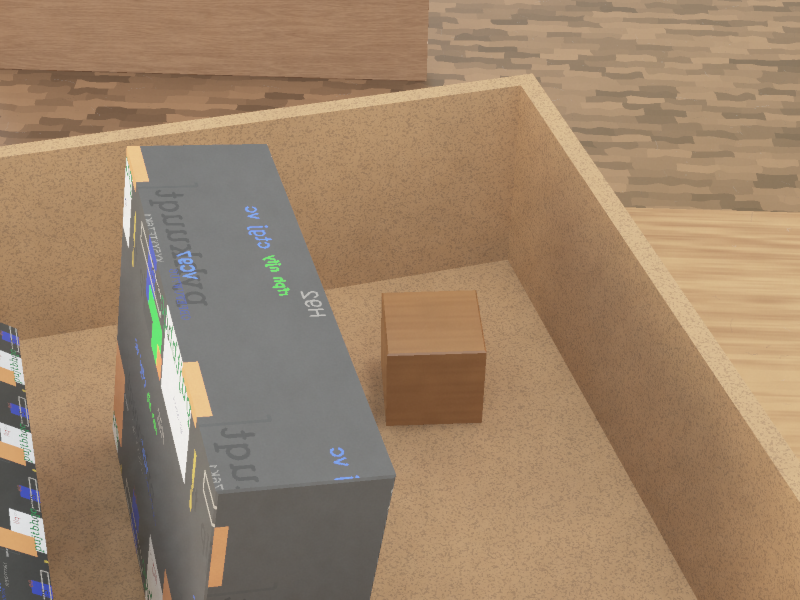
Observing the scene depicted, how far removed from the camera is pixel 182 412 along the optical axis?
1.750 ft

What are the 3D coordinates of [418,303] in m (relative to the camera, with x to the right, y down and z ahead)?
(0.009, 0.002, 0.750)

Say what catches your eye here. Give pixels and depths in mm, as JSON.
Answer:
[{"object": "block", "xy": [432, 357], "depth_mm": 722}]

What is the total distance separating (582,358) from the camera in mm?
762

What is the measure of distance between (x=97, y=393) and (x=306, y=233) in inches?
5.58

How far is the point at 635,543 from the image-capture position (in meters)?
0.691

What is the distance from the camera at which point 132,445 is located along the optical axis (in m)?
0.666

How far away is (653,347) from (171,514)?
0.233 metres

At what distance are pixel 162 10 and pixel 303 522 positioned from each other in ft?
7.074

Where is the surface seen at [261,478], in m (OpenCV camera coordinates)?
(-0.046, 0.059, 0.487)

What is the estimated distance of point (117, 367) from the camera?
70.3 centimetres

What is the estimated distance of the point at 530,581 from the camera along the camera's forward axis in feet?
2.207

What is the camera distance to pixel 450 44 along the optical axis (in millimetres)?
2724

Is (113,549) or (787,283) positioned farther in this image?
(787,283)

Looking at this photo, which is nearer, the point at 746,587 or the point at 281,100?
the point at 746,587

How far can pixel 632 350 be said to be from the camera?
2.273ft

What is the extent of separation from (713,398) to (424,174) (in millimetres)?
249

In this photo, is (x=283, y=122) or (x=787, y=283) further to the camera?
(x=787, y=283)
